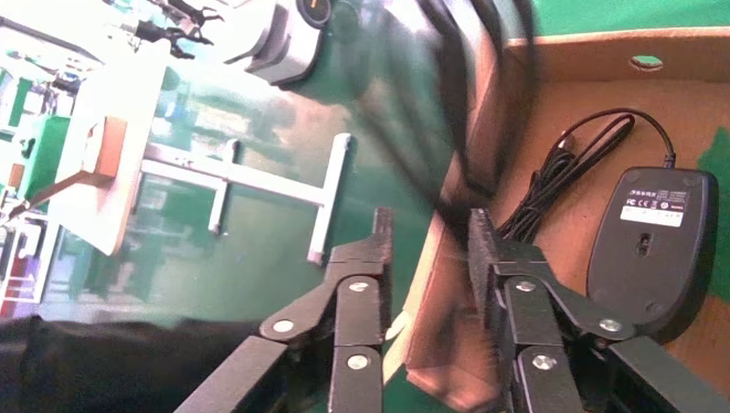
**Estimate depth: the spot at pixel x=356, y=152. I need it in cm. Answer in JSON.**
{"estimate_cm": 179.2}

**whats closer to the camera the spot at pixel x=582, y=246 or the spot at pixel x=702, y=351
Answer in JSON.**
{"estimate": "spot at pixel x=702, y=351"}

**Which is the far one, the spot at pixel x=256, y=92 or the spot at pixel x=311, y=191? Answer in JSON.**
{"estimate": "spot at pixel x=256, y=92"}

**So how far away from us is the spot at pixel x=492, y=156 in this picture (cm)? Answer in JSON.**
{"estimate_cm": 36.8}

